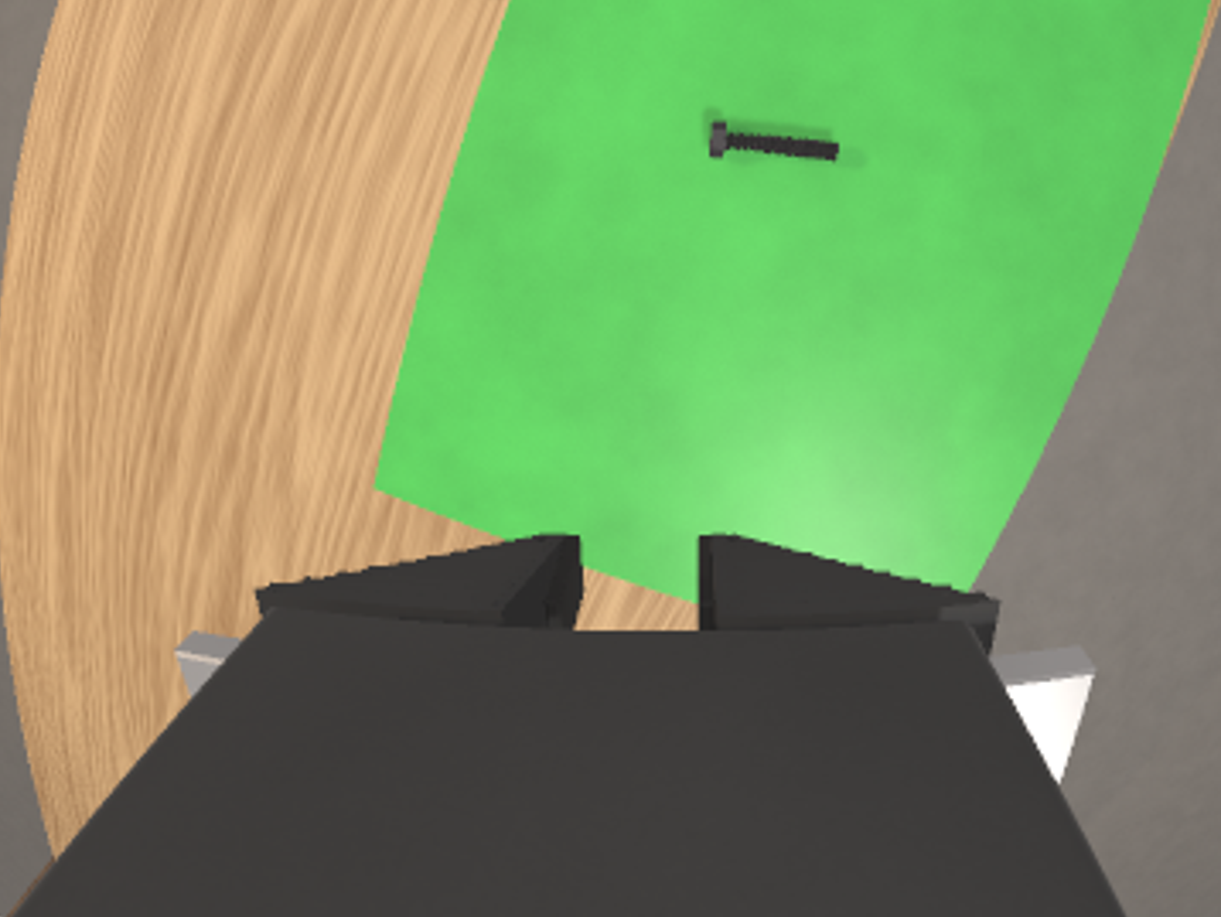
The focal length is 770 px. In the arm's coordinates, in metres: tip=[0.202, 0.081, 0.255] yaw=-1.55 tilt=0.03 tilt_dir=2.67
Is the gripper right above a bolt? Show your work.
Bolt: at (769, 144)
Spot straight below the gripper: (679, 325)
Gap right in the picture ≈ 0.034 m
Gap up in the picture ≈ 0.070 m
Picture right, in the arm's axes = (cos(yaw), sin(yaw)) = (cos(-1.55), sin(-1.55)) = (0.021, -1.000)
Picture up, in the arm's axes = (-sin(yaw), cos(yaw)) = (1.000, 0.021)
Move = gap right × picture right + gap up × picture up = 0.034 × (0.021, -1.000) + 0.070 × (1.000, 0.021) = (0.071, -0.033) m
Target = tip + move = (0.202, 0.081) + (0.071, -0.033) = (0.273, 0.048) m
Length of the move = √(0.071² + (-0.033)²) = 0.078 m
Lined up (within 0.02 m)? 0.078 ≥ 0.02, so no
